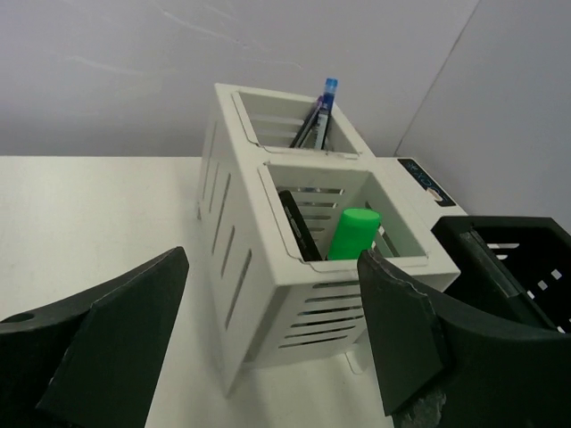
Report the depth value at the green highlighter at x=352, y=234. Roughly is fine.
I'd estimate 205 millimeters.
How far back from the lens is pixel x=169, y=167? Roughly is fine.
It's 385 millimeters away.
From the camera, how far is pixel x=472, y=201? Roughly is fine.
483 millimeters or so.
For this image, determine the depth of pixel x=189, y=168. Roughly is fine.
393 millimeters or so.
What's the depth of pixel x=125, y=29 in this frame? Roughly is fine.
It's roughly 323 millimeters from the lens.
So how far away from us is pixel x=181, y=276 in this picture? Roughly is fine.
146 millimeters from the camera.
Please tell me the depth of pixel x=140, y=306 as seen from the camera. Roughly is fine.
About 106 millimeters.
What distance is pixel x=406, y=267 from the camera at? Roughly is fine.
That's 177 millimeters.
